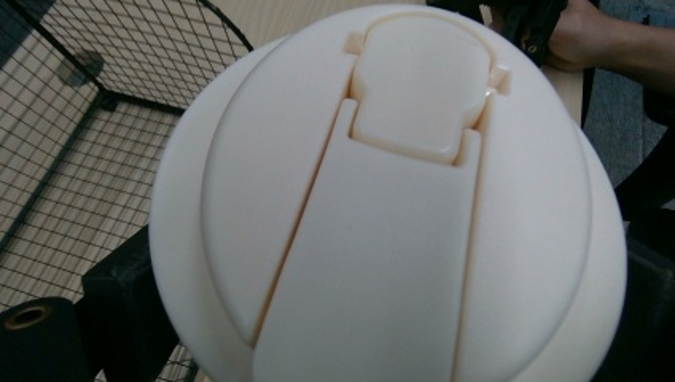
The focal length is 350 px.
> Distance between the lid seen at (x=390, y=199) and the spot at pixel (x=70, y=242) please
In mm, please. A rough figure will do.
around 348mm
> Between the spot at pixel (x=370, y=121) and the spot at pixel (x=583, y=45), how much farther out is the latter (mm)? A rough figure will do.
around 241mm
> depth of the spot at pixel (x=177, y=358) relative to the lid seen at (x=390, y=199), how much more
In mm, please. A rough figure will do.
around 207mm
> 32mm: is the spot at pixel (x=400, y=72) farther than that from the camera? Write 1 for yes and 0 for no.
1
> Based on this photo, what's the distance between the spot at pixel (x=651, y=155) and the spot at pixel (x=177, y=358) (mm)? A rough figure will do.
around 593mm
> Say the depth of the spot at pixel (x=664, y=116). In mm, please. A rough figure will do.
around 346mm
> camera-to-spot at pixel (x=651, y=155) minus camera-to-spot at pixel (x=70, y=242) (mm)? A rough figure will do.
around 145mm
